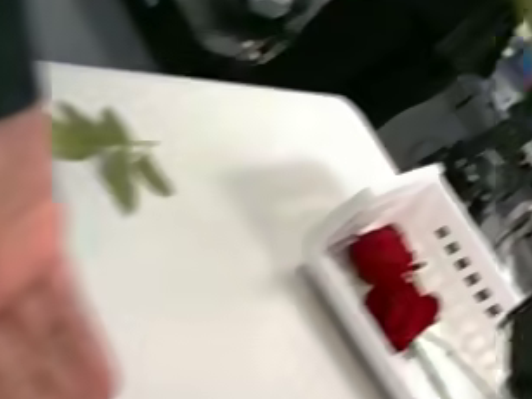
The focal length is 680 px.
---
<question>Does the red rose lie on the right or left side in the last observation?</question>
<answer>right</answer>
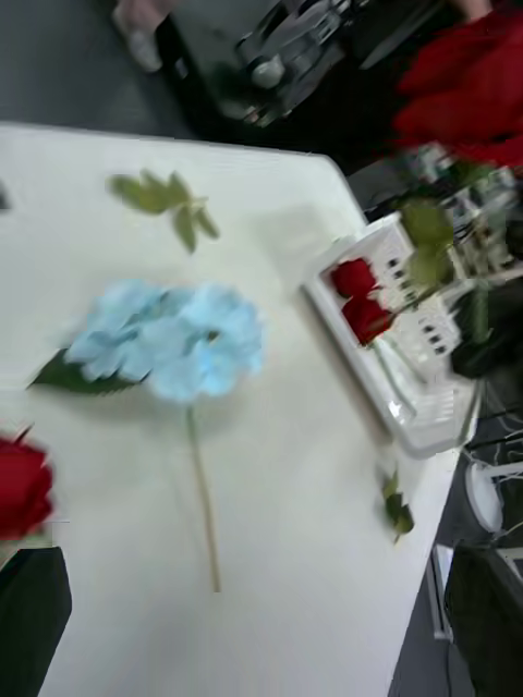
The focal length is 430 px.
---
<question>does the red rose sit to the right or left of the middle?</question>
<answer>left</answer>
